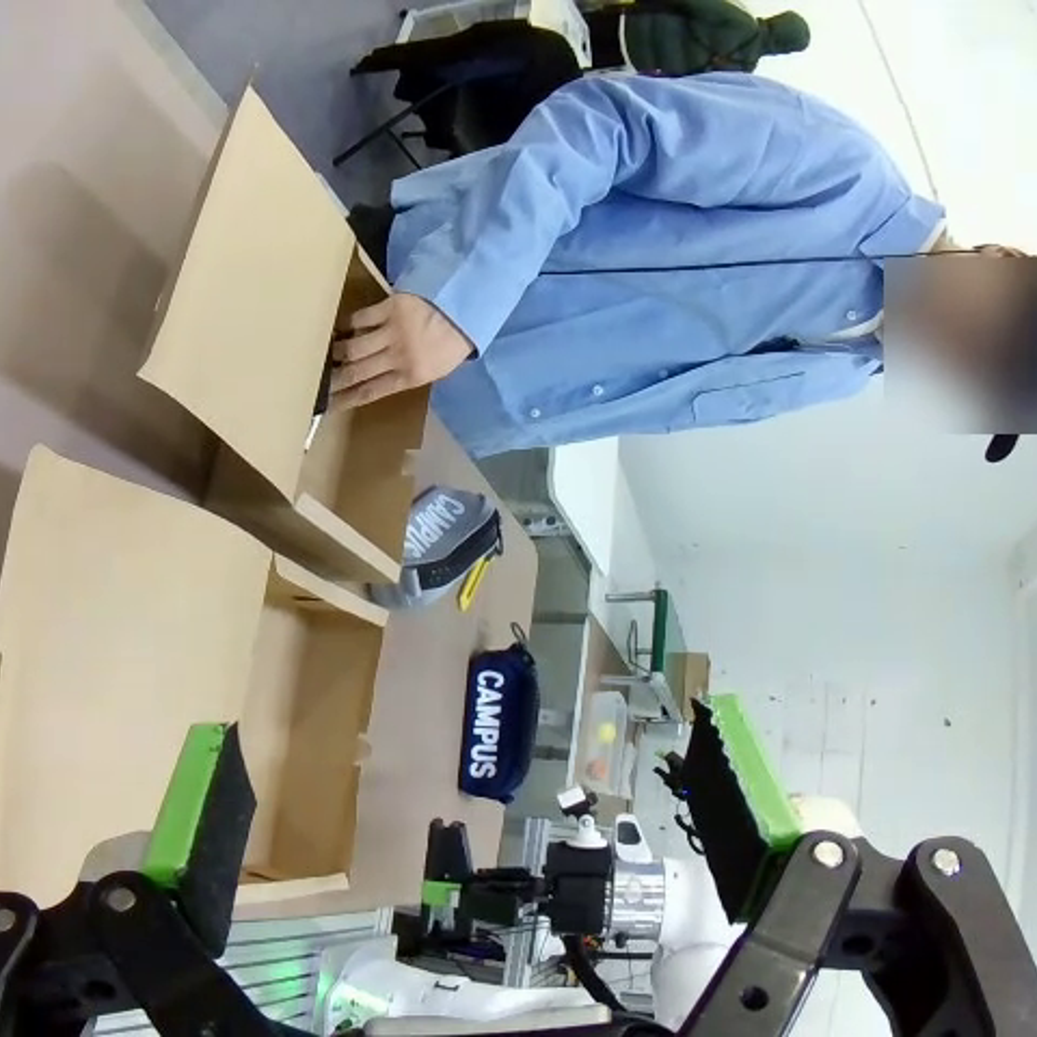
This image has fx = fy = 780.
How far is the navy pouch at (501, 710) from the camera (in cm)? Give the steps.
Real size ~ 21.8 cm
Opposite edges: (493, 799), (507, 648)
Size in the image = sqrt((507 - 493)**2 + (799 - 648)**2) = 152 px
Distance from the camera = focal length * real size / size in the image = 780 * 21.8 / 152 = 111.9 cm
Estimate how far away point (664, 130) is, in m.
0.67
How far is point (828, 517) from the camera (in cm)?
323.9
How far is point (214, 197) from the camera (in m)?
0.44
